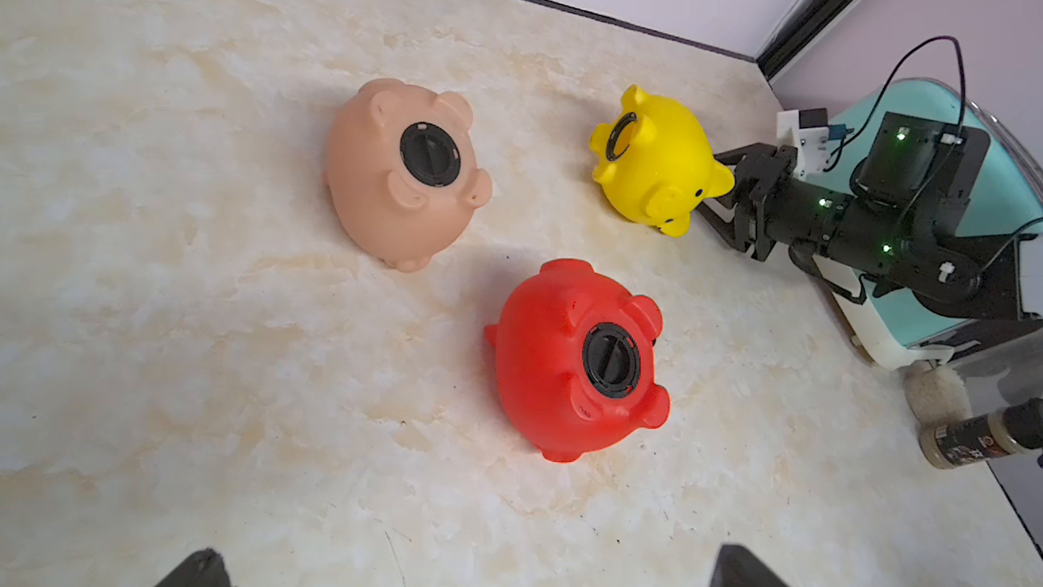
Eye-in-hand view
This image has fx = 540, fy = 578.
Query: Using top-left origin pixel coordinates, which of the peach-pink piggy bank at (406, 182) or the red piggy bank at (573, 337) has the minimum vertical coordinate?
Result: The peach-pink piggy bank.
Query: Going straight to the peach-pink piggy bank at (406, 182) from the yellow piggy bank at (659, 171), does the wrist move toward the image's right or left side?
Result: Left.
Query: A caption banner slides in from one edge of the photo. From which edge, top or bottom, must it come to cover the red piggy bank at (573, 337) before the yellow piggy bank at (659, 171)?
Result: Bottom.
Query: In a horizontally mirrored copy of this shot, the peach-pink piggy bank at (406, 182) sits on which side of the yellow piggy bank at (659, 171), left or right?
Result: Right.
